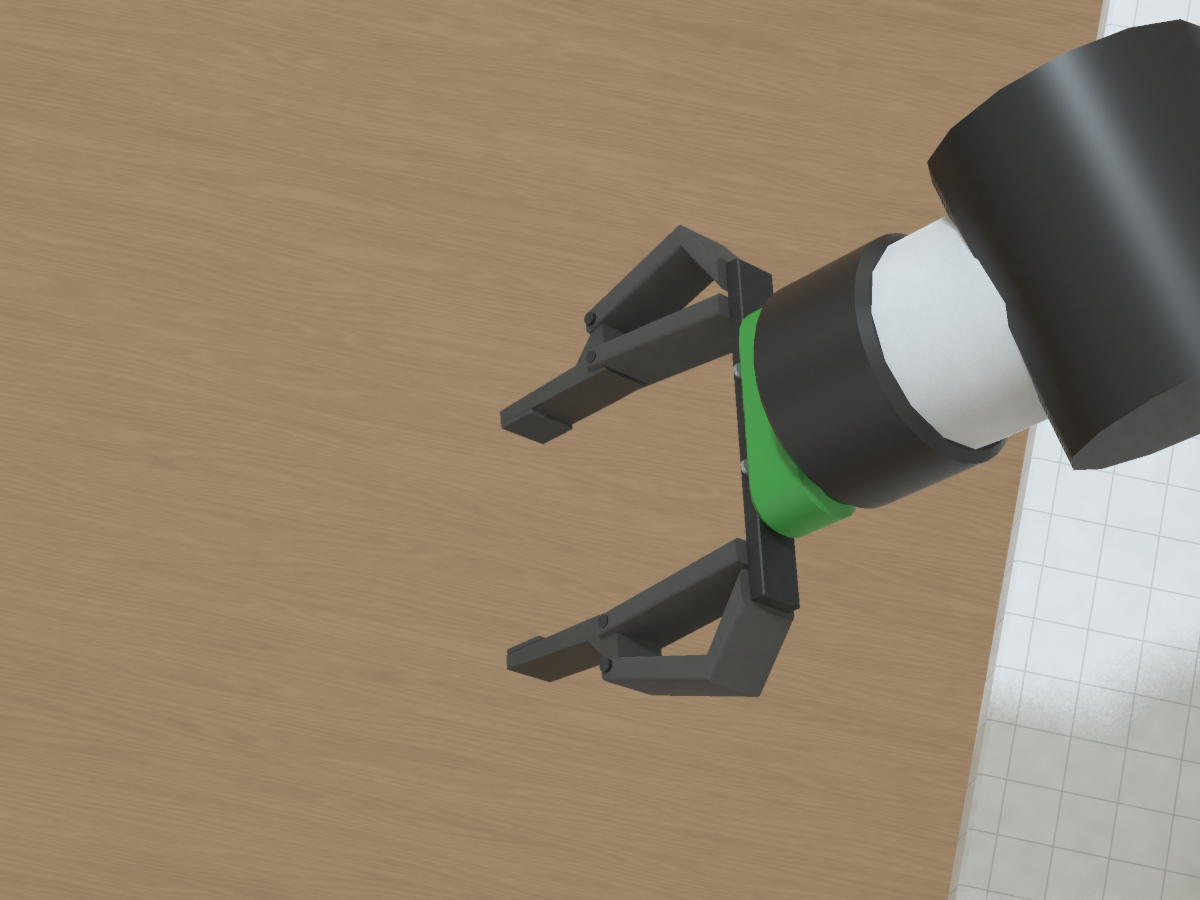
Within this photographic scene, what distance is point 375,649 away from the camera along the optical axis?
1731 millimetres

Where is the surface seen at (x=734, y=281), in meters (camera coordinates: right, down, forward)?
(0.044, -0.055, 0.787)

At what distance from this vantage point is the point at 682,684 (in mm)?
754

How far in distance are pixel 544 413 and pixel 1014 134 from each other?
0.246 metres

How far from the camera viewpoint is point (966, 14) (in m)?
1.866

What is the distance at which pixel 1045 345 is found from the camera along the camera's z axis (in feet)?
2.155

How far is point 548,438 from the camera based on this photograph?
33.91 inches

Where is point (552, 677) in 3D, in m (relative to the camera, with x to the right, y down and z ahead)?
(-0.016, 0.077, 0.821)

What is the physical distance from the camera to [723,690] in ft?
2.466

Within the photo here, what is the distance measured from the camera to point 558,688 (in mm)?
1723

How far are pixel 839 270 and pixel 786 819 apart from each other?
102.9cm

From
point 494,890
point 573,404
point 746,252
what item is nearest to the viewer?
point 573,404

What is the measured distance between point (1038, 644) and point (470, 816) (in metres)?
0.798

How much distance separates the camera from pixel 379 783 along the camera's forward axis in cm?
170.5

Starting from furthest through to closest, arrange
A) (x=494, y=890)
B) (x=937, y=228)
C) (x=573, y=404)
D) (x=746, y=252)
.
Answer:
(x=746, y=252)
(x=494, y=890)
(x=573, y=404)
(x=937, y=228)

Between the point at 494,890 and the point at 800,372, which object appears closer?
the point at 800,372

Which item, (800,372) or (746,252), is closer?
(800,372)

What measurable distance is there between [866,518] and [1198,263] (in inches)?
44.43

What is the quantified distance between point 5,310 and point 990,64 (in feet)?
2.514

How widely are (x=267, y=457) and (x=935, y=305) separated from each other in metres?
1.138

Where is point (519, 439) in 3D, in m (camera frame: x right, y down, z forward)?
(-0.059, -0.008, 1.774)

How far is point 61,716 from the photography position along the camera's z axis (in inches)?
67.68

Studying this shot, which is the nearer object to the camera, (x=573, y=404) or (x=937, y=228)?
(x=937, y=228)
